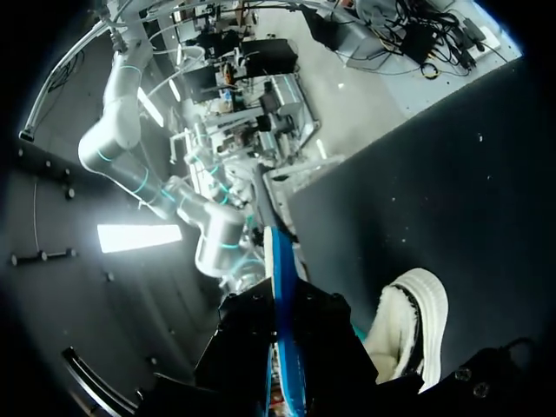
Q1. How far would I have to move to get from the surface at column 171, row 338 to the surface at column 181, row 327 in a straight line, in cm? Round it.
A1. 47

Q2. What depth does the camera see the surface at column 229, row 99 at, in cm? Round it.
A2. 196

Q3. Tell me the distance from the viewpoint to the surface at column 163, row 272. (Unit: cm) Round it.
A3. 290

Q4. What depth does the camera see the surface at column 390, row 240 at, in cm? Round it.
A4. 21

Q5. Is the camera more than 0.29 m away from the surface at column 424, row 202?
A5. Nope.

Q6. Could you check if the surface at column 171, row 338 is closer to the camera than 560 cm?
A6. Yep.

